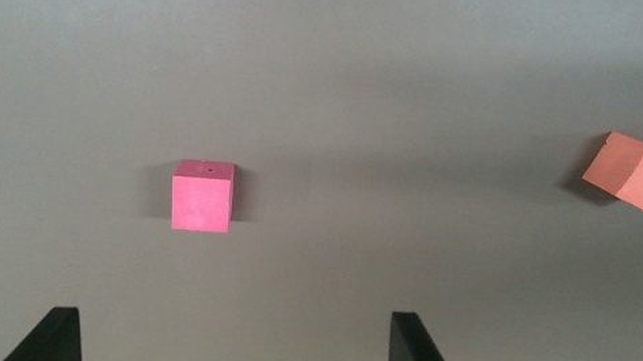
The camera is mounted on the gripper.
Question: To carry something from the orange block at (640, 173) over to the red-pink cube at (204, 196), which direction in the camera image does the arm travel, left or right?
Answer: Left

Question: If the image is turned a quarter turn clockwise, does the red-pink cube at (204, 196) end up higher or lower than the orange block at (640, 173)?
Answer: Higher

